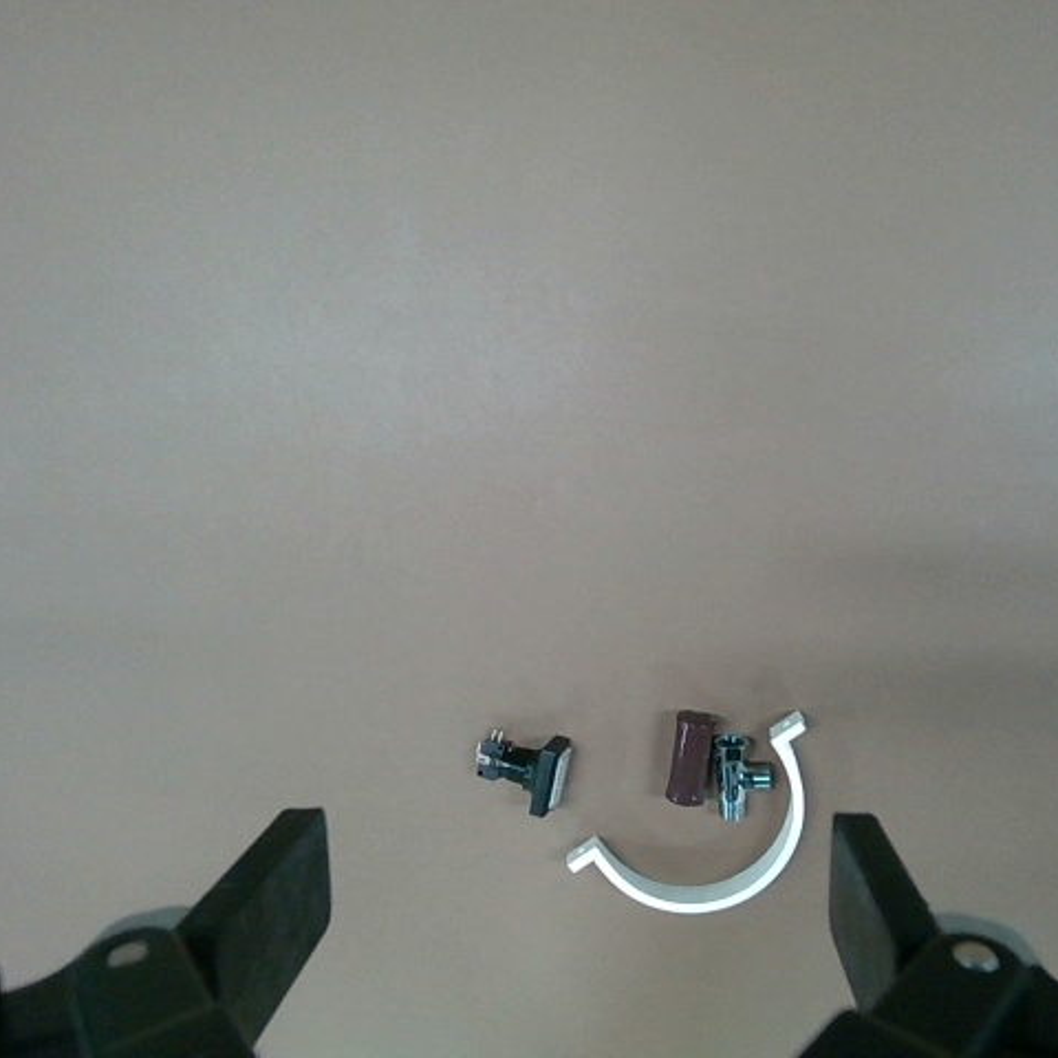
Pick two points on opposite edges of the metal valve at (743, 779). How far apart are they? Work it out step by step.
Physical span ~ 5.5 cm
Edges: (743, 737), (743, 814)
Span in pixels = 814 - 737 = 77 px
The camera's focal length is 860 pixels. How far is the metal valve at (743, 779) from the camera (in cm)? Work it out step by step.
Depth = focal length * physical span / span in pixels = 860 * 5.5 / 77 = 61.4 cm
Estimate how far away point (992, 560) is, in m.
0.593
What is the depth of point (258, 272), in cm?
59.5
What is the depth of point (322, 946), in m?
0.653
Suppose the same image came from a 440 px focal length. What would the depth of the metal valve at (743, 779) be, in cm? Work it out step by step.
Depth = focal length * physical span / span in pixels = 440 * 5.5 / 77 = 31.4 cm
